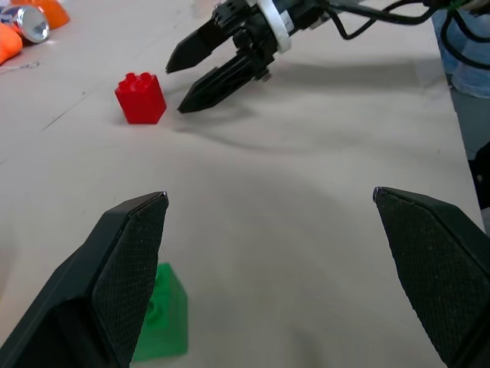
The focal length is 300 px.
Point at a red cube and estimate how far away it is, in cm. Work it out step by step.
Pixel: (140, 96)
Opposite edges: (131, 73), (150, 123)
Size in pixels = √((150 - 131)² + (123 - 73)²) = 53 px
True size ≈ 4.7 cm
Depth = focal length × true size / size in pixels = 300 × 4.7 / 53 = 26.6 cm
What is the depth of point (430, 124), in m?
0.244
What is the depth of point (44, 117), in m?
0.321
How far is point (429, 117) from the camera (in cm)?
25.1
